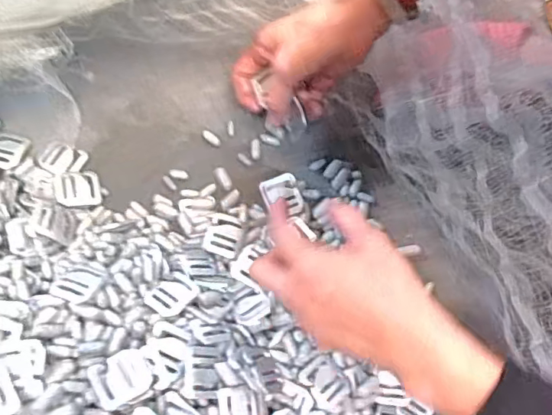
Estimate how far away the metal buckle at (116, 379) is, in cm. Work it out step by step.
Edge pixels: (93, 391), (151, 366)
Real span ≈ 4.1 cm
Apparent span = sqrt((151 - 93)^2 + (391 - 366)^2) = 63 px
Focal length ≈ 510 px
Distance from the camera = focal length * real span / apparent span = 510 * 4.1 / 63 = 33.2 cm
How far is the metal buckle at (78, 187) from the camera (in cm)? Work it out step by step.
Edge pixels: (53, 188), (102, 188)
Real span ≈ 4.1 cm
Apparent span = 102 - 53 = 49 px
Distance from the camera = focal length * real span / apparent span = 510 * 4.1 / 49 = 42.7 cm
